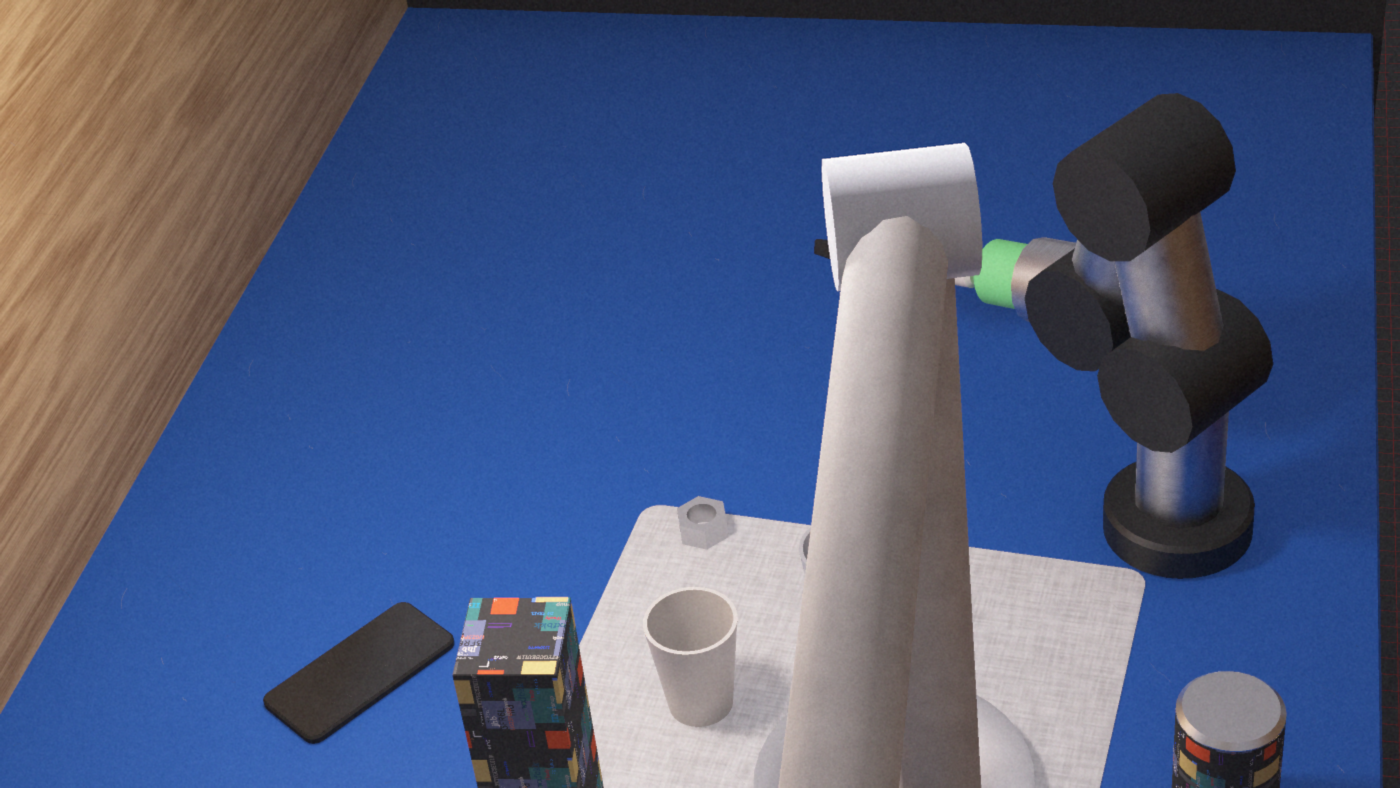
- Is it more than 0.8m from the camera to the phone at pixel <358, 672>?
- Yes.
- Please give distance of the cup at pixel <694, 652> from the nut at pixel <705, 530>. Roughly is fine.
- 0.2m.
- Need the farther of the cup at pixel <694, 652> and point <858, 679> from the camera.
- The cup at pixel <694, 652>.
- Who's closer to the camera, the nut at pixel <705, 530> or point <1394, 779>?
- The nut at pixel <705, 530>.
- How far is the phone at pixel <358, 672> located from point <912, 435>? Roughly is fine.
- 1.0m.
